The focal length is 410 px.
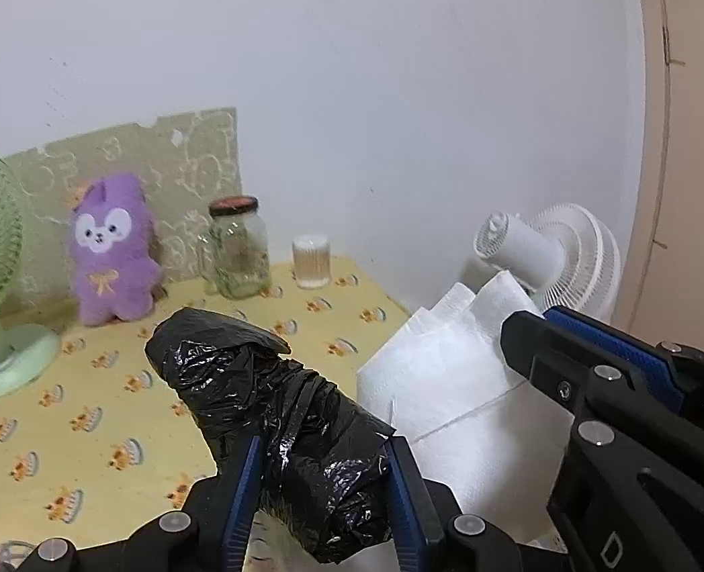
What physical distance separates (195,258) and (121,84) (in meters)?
0.322

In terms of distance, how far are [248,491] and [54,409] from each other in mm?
414

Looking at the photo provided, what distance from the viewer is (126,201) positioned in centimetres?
53.1

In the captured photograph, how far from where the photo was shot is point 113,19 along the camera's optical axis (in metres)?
0.456

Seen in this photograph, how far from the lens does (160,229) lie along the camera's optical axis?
620mm

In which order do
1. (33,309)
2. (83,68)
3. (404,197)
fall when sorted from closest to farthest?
(83,68) < (33,309) < (404,197)

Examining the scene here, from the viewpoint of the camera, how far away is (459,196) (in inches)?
31.44

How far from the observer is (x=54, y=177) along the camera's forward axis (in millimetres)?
515

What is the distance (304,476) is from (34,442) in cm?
38.7

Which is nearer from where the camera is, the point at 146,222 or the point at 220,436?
the point at 220,436

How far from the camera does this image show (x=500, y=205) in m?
0.846

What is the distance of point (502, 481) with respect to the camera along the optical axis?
119 mm

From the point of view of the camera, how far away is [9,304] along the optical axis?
1.782ft

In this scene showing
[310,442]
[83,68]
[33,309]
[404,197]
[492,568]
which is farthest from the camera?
[404,197]

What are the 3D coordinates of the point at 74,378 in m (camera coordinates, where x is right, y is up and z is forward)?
(-0.333, -0.103, 0.407)

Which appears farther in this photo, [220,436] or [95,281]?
[95,281]

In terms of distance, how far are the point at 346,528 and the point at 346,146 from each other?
662 mm

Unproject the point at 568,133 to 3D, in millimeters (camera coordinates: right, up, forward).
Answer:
(512, 372, 836)

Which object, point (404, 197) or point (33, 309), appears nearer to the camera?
point (33, 309)

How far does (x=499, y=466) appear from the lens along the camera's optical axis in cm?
12.1

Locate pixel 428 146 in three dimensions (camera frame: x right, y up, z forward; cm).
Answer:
(14.4, 26.3, 73.5)

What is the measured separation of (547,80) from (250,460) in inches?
37.63

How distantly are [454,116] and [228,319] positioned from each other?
2.364 ft
